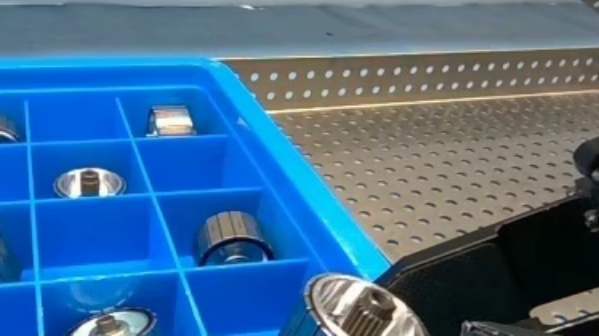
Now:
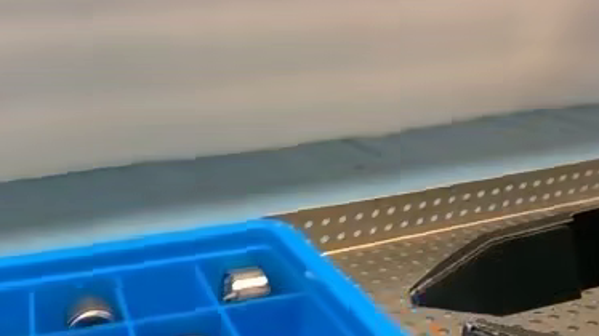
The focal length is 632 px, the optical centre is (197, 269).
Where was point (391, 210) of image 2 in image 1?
[346, 73]
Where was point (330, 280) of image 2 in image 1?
[254, 119]
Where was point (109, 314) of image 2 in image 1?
[11, 134]
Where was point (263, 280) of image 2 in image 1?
[187, 120]
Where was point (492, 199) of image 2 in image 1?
[456, 77]
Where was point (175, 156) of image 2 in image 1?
out of view
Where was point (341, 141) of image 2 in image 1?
[314, 7]
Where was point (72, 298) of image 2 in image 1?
out of view
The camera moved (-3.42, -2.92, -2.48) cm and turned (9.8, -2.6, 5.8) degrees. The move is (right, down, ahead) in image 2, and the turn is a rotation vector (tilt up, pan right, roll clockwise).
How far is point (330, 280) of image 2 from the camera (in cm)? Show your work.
In image 1: (254, 119)
Lens distortion: small
Without the rotation = (254, 119) rotated by (-9.8, 2.6, -5.8) degrees = (271, 223)
Shift in x = 271 − 330 = -59 px
Pixels from centre = 271 − 197 = 74 px
Depth = (focal length × move right − pixels from centre × move ahead) ÷ shift = (632 × (-3.42) − 74 × (-2.48)) ÷ (-59) = (-2161.44 − (-183.52)) ÷ (-59) = -1977.92 ÷ (-59) = 33.5 cm
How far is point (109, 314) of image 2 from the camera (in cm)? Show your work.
In image 1: (11, 134)
Lens distortion: small
Without the rotation = (11, 134) rotated by (-9.8, 2.6, -5.8) degrees = (38, 262)
Shift in x = 38 − 109 = -71 px
Pixels from centre = 38 − 197 = -159 px
Depth = (focal length × move right − pixels from centre × move ahead) ÷ shift = (632 × (-3.42) − (-159) × (-2.48)) ÷ (-71) = (-2161.44 − 394.32) ÷ (-71) = -2555.76 ÷ (-71) = 36.0 cm
